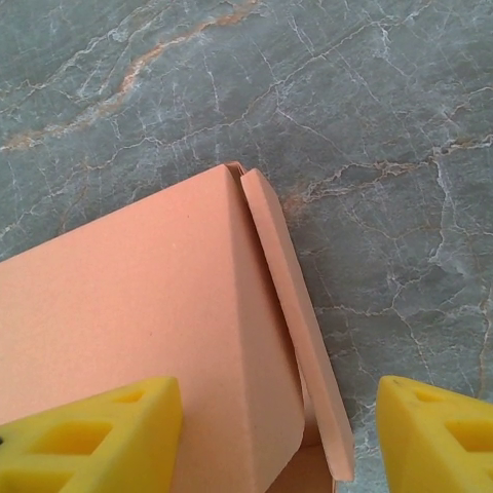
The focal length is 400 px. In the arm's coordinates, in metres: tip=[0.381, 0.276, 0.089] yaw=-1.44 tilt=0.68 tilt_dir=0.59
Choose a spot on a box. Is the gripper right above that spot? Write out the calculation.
Box: at (181, 285)
Going straight down, the gripper lands at: (338, 356)
Offset right in the image ≈ -0.035 m
Offset up in the image ≈ 0.026 m
Image right, in the arm's axes = (cos(yaw), sin(yaw)) = (cos(-1.44), sin(-1.44)) = (0.130, -0.991)
Image up, in the arm's axes = (-sin(yaw), cos(yaw)) = (0.991, 0.130)
Move = offset right × image right + offset up × image up = -0.035 × (0.130, -0.991) + 0.026 × (0.991, 0.130) = (0.021, 0.038) m
Target = tip + move = (0.381, 0.276) + (0.021, 0.038) = (0.402, 0.314) m
Length of the move = √(0.021² + 0.038²) = 0.043 m
Lined up (within 0.02 m)? 0.043 ≥ 0.02, so no
